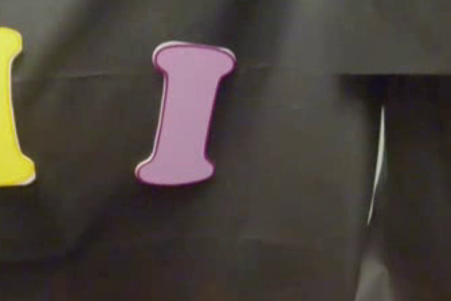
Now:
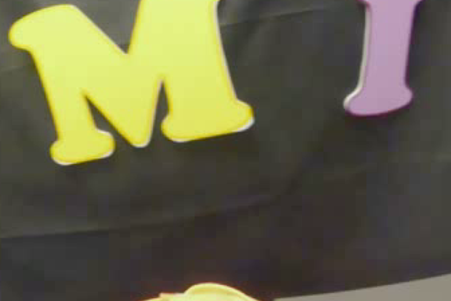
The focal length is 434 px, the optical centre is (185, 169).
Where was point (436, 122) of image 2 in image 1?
[242, 199]
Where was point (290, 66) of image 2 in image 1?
[79, 127]
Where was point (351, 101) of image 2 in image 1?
[142, 168]
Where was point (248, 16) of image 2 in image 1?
[42, 75]
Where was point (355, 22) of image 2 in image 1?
[152, 89]
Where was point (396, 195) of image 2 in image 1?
[187, 268]
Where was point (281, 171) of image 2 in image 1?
[68, 229]
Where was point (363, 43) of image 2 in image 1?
[159, 112]
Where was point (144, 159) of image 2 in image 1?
out of view
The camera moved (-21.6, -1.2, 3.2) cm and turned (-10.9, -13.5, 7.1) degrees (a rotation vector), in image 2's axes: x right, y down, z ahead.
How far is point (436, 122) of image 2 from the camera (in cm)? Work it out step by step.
Same point in image 1: (242, 199)
Lens distortion: too large to triangulate
Depth by eye: about 75.0 cm
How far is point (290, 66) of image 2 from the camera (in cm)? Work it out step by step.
Same point in image 1: (79, 127)
Lens distortion: too large to triangulate
Depth by eye: about 71.1 cm
